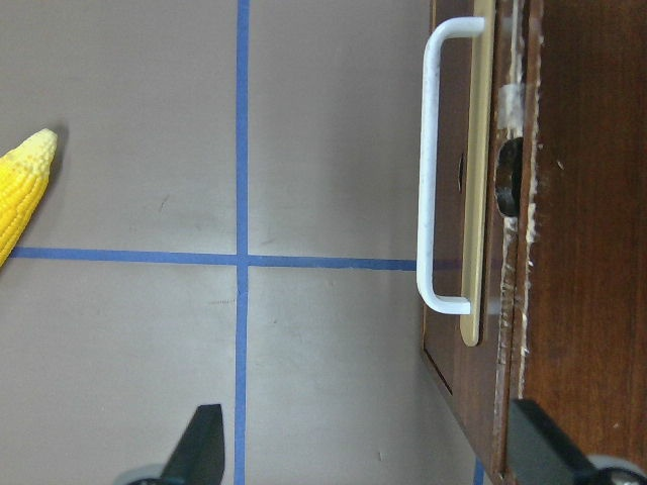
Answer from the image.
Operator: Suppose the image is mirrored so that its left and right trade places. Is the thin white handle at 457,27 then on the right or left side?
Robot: left
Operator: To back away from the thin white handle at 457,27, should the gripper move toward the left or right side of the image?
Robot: left
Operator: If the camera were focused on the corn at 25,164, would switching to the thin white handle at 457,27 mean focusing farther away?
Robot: no
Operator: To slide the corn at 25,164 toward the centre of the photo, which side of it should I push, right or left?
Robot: left
